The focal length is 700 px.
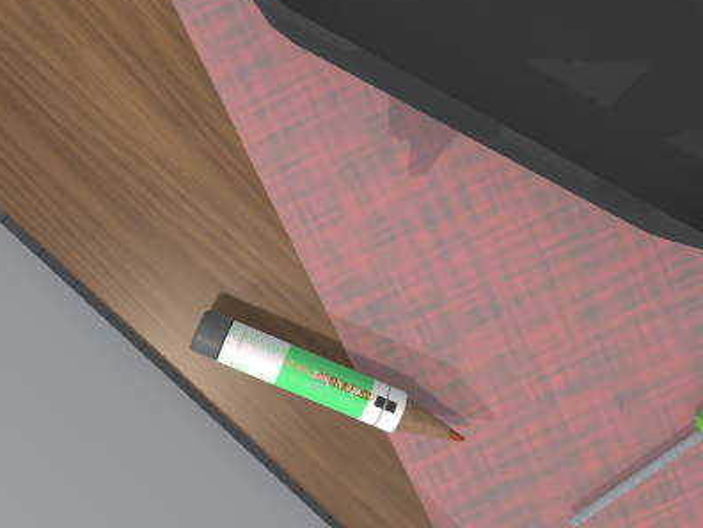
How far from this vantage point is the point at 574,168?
23.7cm

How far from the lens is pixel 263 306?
30.4cm

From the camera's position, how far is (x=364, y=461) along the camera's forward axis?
316 millimetres

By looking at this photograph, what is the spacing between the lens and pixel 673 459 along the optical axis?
0.999 ft

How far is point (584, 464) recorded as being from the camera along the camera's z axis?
315mm

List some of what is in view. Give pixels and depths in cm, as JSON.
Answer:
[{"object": "bin", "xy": [624, 29], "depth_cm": 28.2}, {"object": "marker", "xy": [313, 377], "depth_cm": 28.8}]

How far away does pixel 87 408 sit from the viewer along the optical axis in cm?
74.4

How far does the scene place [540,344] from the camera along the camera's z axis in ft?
1.00

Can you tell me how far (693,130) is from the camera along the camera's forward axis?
289 millimetres
